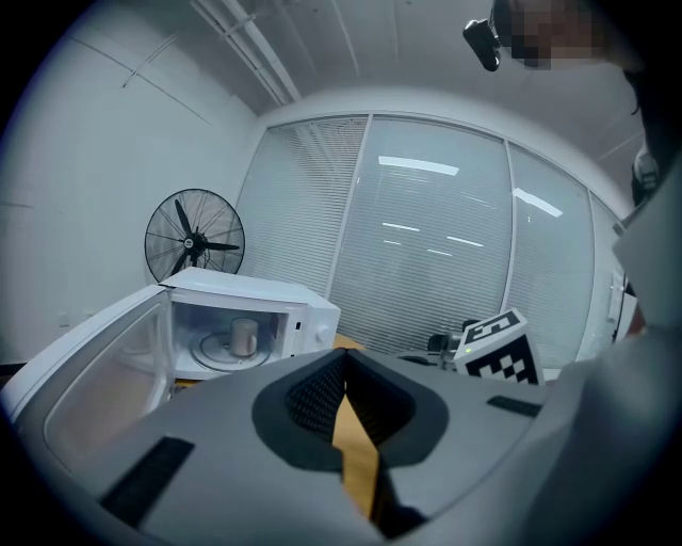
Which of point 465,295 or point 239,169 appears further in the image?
point 239,169

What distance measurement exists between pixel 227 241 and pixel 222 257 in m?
0.16

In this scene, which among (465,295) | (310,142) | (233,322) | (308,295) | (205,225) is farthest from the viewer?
(310,142)

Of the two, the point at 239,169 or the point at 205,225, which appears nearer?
the point at 205,225

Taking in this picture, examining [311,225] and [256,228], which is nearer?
[311,225]

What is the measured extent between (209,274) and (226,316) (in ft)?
0.62

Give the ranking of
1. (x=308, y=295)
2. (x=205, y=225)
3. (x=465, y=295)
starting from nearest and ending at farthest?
(x=308, y=295), (x=465, y=295), (x=205, y=225)

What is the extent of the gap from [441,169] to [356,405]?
126.6cm

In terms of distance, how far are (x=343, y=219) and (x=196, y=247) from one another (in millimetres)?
1056

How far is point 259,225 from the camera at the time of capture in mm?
1228

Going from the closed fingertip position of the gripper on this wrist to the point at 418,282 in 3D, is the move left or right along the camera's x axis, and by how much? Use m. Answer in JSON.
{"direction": "right", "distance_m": 0.426}

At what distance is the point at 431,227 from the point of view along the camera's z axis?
87.0cm

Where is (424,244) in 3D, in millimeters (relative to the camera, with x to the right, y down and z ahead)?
(479, -160, 876)

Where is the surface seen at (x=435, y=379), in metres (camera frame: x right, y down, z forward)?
(0.044, 0.052, 0.063)

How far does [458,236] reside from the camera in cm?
82.2

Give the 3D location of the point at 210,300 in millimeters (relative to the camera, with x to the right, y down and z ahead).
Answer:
(-285, 61, 288)

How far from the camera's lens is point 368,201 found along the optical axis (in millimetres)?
982

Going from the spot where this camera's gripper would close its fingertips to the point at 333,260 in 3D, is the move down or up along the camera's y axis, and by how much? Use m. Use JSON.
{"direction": "up", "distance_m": 0.126}

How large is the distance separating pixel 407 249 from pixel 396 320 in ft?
1.39

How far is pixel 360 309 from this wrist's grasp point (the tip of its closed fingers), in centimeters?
87.1

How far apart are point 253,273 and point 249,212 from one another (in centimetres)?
55.4

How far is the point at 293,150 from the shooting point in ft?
3.91

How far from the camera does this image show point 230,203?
1280 mm

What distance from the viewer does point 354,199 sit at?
3.308 ft

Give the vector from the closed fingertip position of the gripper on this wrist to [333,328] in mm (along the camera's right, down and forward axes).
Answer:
(-36, 113, 343)

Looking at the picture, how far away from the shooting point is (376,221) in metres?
0.96

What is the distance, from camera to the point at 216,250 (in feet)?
3.27
